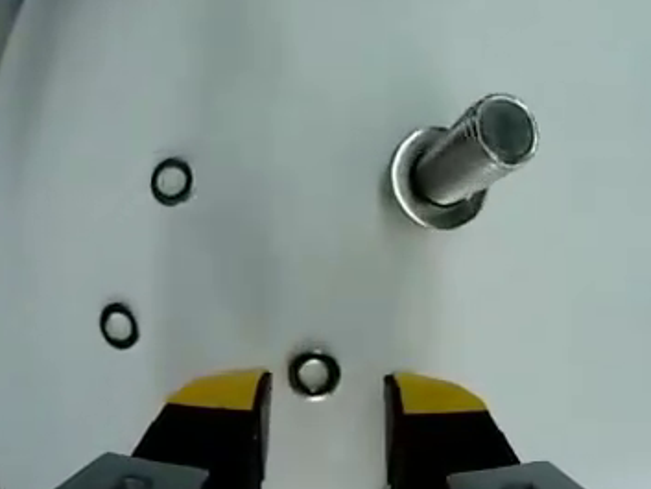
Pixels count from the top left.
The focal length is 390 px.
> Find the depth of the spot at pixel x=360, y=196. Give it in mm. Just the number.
143
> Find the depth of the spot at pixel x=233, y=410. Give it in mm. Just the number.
81
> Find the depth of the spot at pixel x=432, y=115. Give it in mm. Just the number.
146
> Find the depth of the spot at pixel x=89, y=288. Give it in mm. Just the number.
139
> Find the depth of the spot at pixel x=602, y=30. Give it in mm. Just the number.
152
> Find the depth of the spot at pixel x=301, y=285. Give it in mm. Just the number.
141
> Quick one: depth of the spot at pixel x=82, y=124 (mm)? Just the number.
143
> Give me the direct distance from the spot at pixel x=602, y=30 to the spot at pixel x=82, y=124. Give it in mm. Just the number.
271
